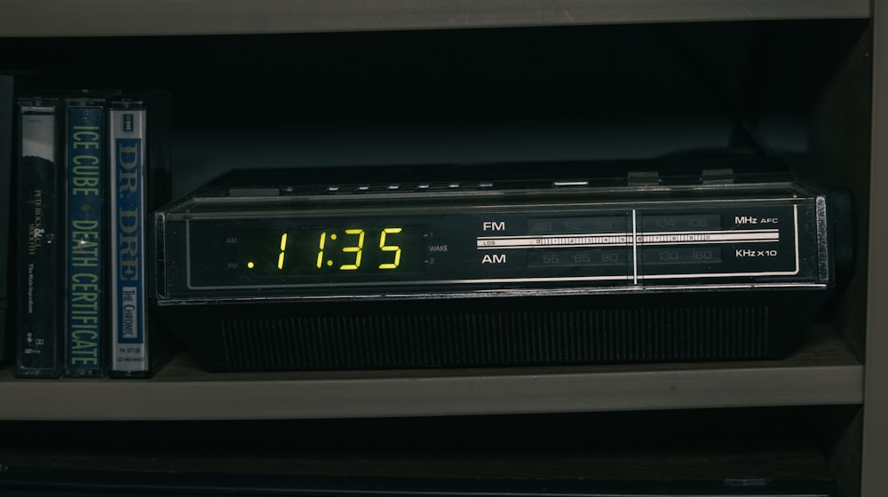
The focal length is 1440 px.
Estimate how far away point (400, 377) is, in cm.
56.1
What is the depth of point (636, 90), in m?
0.72
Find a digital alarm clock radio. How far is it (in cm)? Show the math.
Pixel: (490, 264)
Opposite edges: (160, 270), (831, 259)
Size in pixels = sqrt((831 - 160)^2 + (270 - 259)^2) = 671 px
Physical size ≈ 25.9 cm
Distance from the camera = focal length * physical size / size in pixels = 1440 * 25.9 / 671 = 55.6 cm
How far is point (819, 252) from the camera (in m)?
0.54
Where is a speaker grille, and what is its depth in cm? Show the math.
Pixel: (496, 336)
Opposite edges: (225, 345), (767, 332)
Size in pixels = sqrt((767 - 225)^2 + (345 - 332)^2) = 542 px
Physical size ≈ 21.4 cm
Distance from the camera = focal length * physical size / size in pixels = 1440 * 21.4 / 542 = 56.9 cm
